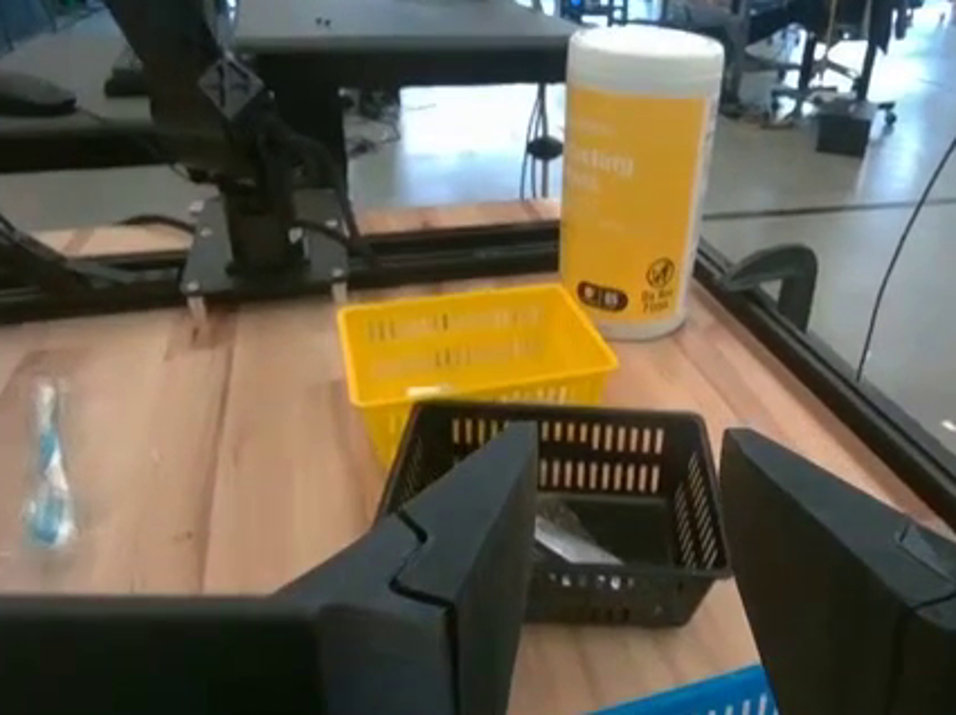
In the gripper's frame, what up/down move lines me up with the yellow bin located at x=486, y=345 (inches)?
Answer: It's 5 inches down.
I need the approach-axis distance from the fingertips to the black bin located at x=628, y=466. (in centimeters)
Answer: 26 centimeters or so.
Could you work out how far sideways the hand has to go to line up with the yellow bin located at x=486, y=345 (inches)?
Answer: That's 3 inches to the left.
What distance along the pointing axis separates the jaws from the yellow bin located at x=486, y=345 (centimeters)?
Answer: Roughly 38 centimeters.
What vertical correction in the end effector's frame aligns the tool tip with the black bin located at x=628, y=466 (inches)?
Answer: You'd move 6 inches down.
